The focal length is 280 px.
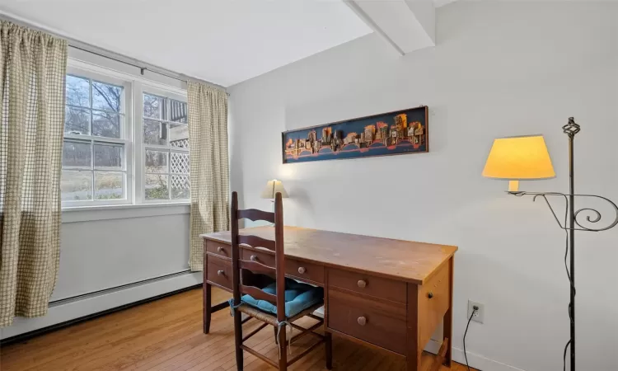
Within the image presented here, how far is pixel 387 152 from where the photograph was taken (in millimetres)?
2068

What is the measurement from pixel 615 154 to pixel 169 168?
11.4 feet

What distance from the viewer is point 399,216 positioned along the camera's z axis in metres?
2.04

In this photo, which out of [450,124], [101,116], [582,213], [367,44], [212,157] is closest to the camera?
[582,213]

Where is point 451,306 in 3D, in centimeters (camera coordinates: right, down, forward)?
(90, 76, 176)

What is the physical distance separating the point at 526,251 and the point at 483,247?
212 mm

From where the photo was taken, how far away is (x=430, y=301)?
136cm

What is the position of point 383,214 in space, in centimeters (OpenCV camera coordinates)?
(56, 22, 211)

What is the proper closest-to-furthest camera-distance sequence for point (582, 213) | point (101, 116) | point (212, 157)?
1. point (582, 213)
2. point (101, 116)
3. point (212, 157)

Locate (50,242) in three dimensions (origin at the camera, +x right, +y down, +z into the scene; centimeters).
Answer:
(-193, 43, 210)

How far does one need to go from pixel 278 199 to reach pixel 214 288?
2.18m

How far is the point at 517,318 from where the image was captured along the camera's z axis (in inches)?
63.8

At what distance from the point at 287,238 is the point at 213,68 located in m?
1.94

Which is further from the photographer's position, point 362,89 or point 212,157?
point 212,157

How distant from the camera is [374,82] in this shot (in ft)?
7.07

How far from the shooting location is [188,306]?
105 inches

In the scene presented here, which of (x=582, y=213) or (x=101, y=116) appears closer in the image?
(x=582, y=213)

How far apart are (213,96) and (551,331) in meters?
3.44

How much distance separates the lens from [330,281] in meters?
1.45

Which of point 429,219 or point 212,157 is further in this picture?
point 212,157

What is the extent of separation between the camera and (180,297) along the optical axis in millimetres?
2898

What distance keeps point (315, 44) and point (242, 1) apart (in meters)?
0.73

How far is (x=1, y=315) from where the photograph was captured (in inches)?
74.9
